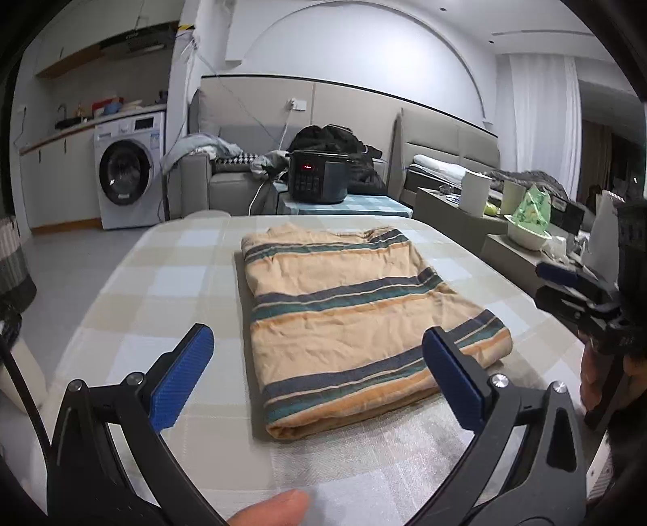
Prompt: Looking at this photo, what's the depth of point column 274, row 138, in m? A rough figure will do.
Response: about 2.26 m

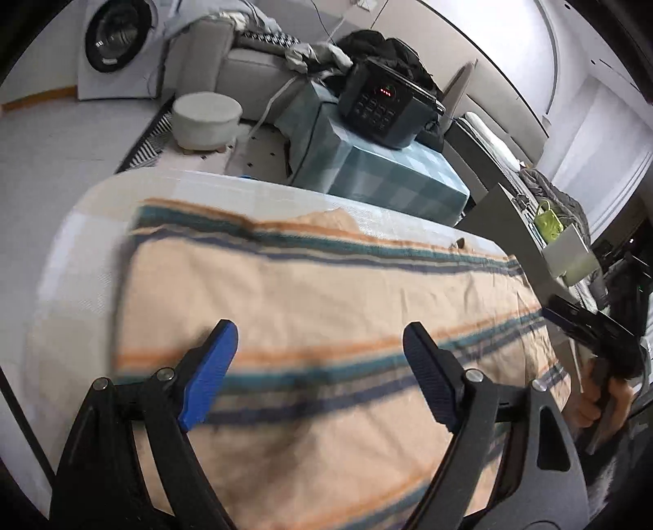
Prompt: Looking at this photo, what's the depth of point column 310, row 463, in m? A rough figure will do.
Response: about 0.10 m

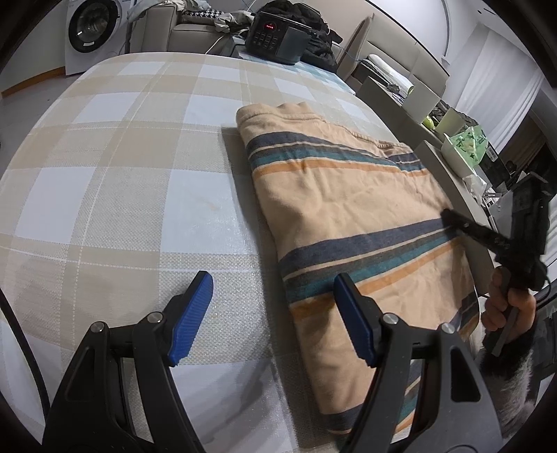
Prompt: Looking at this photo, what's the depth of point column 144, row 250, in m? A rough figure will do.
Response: about 0.13 m

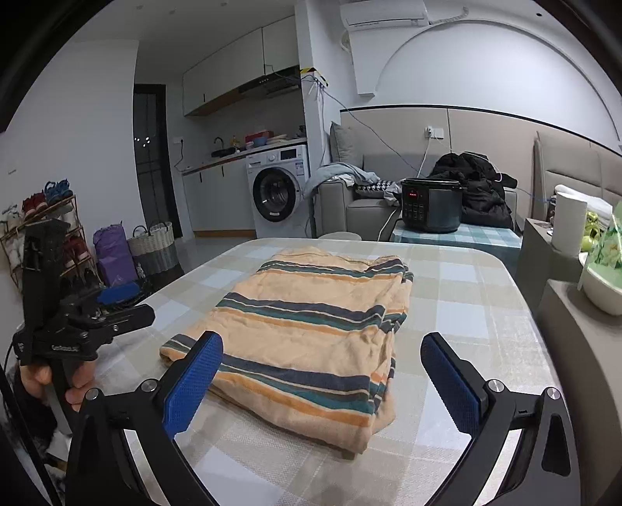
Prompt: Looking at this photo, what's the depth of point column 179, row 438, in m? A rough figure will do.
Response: about 0.15 m

